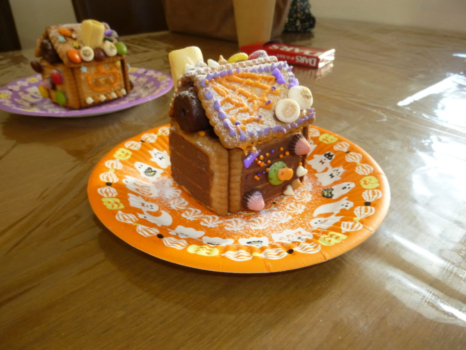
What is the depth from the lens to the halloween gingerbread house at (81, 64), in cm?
35.6
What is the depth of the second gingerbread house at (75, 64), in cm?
35.6
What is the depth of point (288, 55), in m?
0.545
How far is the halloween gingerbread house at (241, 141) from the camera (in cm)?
20.5
